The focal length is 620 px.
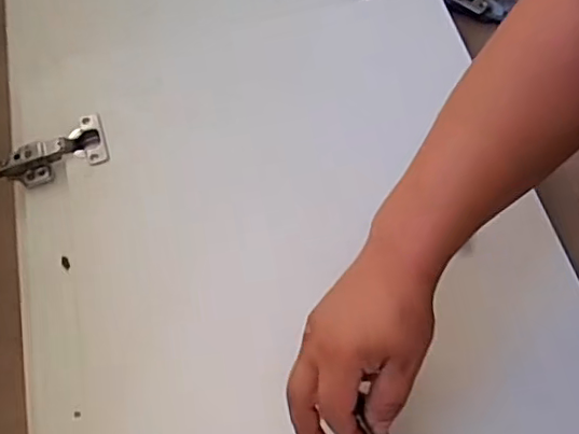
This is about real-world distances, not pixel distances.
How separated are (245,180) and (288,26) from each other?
19.2 centimetres

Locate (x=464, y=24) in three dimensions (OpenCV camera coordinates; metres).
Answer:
(0.215, -0.239, 0.774)

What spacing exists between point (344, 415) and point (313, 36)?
1.532 feet

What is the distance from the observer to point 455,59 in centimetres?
77.5

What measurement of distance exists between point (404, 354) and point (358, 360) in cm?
3.2

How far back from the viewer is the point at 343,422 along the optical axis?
43.8 centimetres

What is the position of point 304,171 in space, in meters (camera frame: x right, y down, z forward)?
(0.018, -0.057, 0.776)

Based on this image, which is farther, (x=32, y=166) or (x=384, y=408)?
(x=32, y=166)

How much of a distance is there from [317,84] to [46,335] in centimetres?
42.2

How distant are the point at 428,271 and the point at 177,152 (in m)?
0.386

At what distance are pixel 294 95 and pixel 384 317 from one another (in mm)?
393

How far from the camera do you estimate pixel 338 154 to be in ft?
2.557

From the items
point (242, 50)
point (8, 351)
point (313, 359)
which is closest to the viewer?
point (313, 359)

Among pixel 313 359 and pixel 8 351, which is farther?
pixel 8 351

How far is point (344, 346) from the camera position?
1.408ft

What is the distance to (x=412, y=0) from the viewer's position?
2.428 ft

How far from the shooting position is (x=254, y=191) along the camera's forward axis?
76.7cm

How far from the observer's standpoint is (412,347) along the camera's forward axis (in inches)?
17.01

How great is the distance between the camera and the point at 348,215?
788 millimetres

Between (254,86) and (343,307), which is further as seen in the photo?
(254,86)

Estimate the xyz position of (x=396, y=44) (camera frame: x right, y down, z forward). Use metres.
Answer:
(0.129, -0.210, 0.756)

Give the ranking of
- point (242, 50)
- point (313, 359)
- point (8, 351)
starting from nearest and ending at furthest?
point (313, 359)
point (8, 351)
point (242, 50)

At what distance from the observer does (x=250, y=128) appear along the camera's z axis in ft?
2.487
